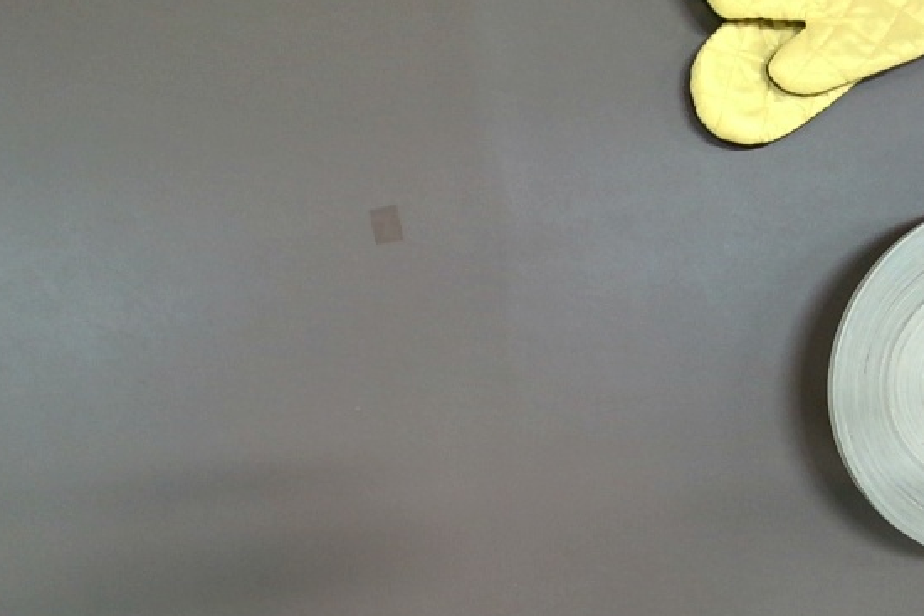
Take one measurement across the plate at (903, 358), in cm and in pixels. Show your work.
Physical size: about 23.3 cm
Edges: (902, 240), (902, 531)
Size in pixels = 531 - 240 = 291 px
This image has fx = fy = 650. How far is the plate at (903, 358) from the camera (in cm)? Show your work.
Depth = focal length * physical size / size in pixels = 650 * 23.3 / 291 = 52.0 cm
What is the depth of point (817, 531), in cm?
56.5
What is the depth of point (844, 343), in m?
0.516
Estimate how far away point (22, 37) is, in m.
0.542
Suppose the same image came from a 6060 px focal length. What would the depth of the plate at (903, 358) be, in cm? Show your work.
Depth = focal length * physical size / size in pixels = 6060 * 23.3 / 291 = 485.2 cm
